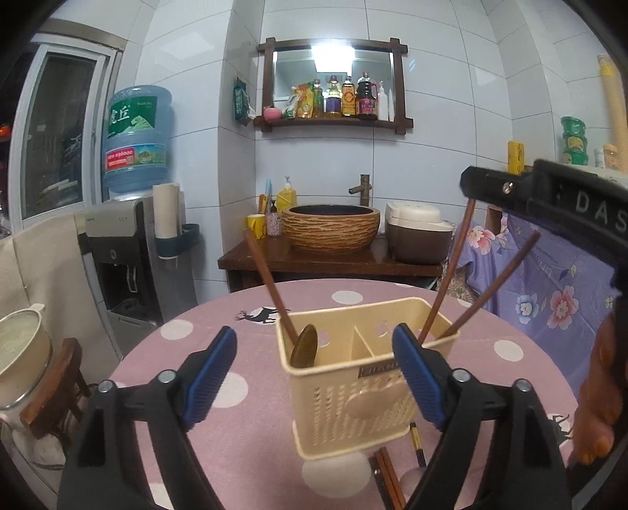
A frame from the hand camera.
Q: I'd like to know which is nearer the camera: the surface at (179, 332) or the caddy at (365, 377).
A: the caddy at (365, 377)
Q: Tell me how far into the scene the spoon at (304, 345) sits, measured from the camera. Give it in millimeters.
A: about 161 mm
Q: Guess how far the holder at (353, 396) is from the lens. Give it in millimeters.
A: about 157 mm
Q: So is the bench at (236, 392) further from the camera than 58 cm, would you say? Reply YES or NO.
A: NO
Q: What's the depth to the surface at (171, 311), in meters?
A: about 0.765 m
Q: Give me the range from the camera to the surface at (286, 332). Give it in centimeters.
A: about 18.6 cm
